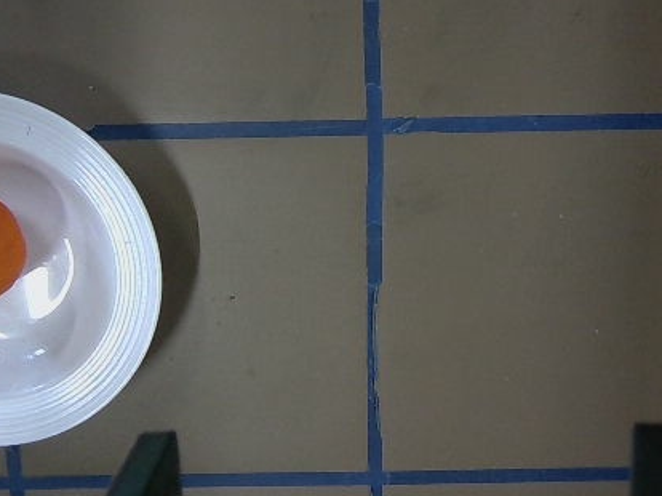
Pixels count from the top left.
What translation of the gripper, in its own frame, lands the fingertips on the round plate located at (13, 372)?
left: 0.227 metres; down: 0.103 metres; forward: 0.308 metres
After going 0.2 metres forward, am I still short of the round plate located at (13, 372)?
yes
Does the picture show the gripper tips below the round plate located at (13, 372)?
yes
